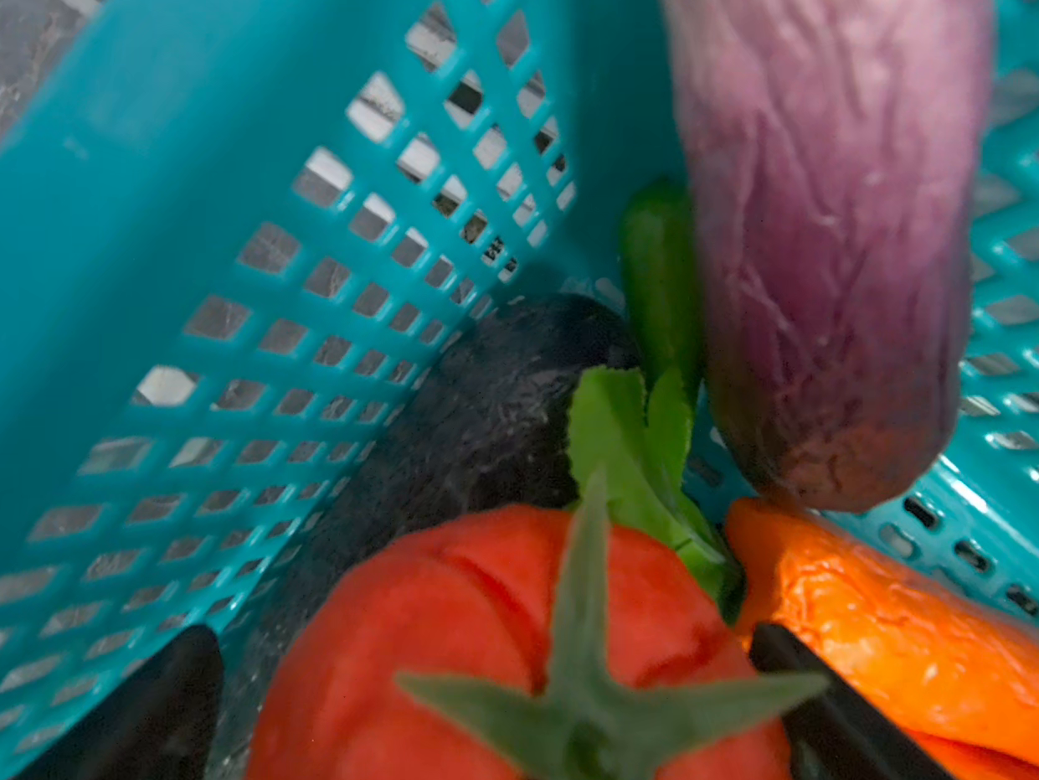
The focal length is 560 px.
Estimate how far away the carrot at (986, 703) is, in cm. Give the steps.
Real size ~ 2.5 cm
Edges: (967, 744), (1022, 628)
Size in pixels = sqrt((1022 - 967)**2 + (744 - 628)**2) = 128 px
Depth = focal length * real size / size in pixels = 560 * 2.5 / 128 = 10.9 cm
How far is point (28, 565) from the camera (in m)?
0.071
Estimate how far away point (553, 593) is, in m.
0.073
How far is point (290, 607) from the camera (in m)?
0.124
